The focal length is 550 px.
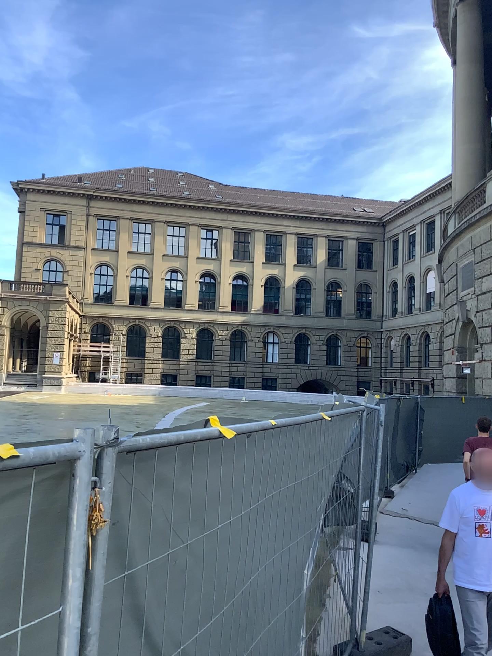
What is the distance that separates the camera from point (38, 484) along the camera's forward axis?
3.63 ft

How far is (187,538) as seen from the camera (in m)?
1.89

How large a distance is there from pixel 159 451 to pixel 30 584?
45 centimetres

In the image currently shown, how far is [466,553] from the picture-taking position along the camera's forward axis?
3641mm

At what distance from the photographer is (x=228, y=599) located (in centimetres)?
228

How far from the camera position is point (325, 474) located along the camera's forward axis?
3.22 metres

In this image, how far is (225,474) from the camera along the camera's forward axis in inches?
82.1

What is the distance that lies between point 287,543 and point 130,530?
152 cm

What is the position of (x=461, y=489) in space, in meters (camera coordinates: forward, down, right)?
(3.69, 1.14, 1.46)

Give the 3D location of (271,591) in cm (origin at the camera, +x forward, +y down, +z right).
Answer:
(290, 144, 14)

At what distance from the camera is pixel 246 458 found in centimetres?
221

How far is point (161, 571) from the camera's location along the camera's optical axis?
1.85 m

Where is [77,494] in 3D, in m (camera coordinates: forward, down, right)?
(1.12, 0.36, -0.34)

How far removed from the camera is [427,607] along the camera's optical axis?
12.4 feet
